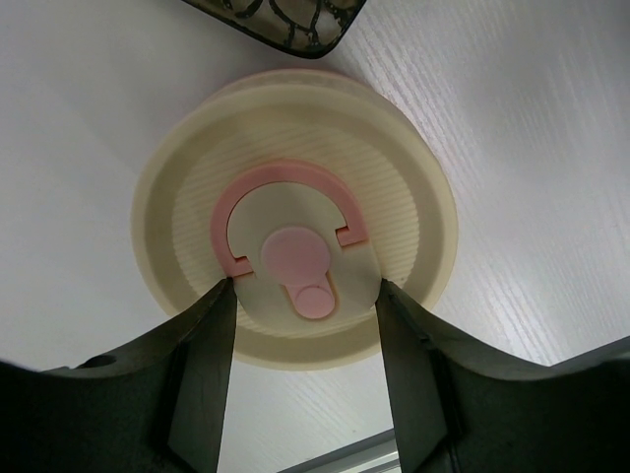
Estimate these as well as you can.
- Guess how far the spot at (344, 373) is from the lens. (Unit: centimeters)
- Around 25.6 centimeters.
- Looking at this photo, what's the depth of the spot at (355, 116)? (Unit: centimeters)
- Maybe 11.4 centimeters.
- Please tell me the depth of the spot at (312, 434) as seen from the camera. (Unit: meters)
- I'd say 0.287 meters.
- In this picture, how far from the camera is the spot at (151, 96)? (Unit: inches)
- Roughly 6.7 inches from the viewpoint.
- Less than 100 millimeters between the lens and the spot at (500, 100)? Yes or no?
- no
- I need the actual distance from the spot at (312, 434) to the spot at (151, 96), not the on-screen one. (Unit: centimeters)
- Best guess: 25.1 centimeters.
